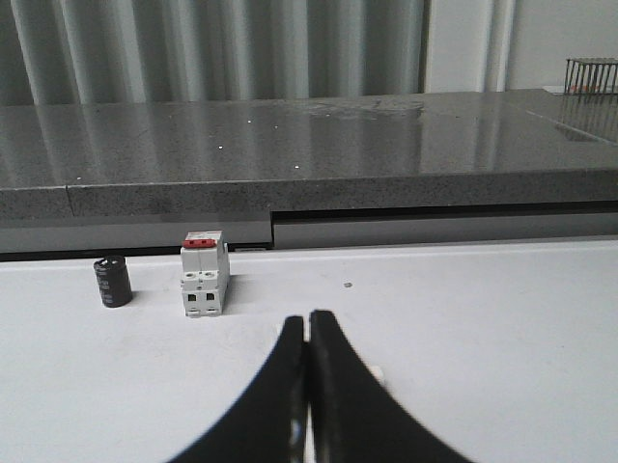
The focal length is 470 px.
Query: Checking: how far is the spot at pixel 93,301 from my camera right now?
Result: Roughly 0.499 metres.
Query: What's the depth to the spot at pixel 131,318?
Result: Close to 0.470 metres.
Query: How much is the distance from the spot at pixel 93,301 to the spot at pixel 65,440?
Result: About 0.184 metres.
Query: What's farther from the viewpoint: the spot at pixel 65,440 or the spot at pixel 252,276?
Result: The spot at pixel 252,276 is further away.
